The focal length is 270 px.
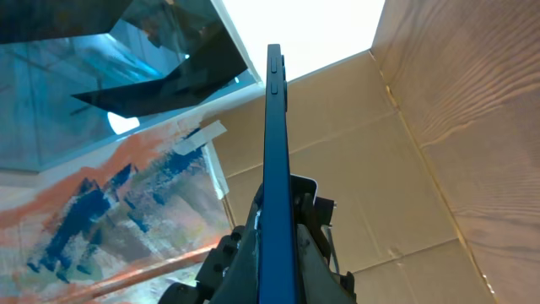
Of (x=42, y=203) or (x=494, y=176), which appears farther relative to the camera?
(x=42, y=203)

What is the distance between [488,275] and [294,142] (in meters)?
0.598

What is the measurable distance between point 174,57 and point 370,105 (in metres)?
0.595

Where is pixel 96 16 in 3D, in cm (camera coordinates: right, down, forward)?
(-34.4, -26.9, 54.6)

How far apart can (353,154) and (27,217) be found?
45.48 inches

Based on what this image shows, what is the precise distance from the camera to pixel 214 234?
854mm

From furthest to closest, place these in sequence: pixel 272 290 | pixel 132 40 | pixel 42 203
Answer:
pixel 42 203 > pixel 132 40 > pixel 272 290

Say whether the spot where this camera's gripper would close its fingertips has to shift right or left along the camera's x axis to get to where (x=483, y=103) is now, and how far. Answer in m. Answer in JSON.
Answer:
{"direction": "right", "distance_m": 0.365}

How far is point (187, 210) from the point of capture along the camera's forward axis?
0.885m

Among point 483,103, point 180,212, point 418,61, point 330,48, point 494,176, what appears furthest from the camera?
point 180,212

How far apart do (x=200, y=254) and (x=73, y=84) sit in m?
0.594

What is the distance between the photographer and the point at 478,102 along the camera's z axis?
0.467 meters

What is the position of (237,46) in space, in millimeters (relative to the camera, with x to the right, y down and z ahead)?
(-77, -267, 706)

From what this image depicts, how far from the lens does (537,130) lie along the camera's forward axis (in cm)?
37.6

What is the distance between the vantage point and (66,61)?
62.8 centimetres

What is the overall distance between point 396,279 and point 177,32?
2.882ft

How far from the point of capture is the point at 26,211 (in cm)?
98.3

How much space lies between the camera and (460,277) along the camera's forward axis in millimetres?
716

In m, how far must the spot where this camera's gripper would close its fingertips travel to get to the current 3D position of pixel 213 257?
0.112

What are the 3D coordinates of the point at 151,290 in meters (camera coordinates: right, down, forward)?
(-0.366, 0.443, 0.857)

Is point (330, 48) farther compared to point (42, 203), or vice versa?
point (42, 203)

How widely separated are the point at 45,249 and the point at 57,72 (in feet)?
2.177

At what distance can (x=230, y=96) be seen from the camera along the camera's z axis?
3.032 ft

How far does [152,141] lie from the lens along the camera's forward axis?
3.126 feet

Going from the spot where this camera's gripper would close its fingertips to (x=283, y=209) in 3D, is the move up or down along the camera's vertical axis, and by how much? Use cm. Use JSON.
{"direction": "up", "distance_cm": 1.7}

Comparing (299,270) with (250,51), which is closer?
(299,270)

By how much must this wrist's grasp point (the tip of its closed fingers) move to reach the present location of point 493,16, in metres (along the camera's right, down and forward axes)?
(0.314, -0.221, 0.282)
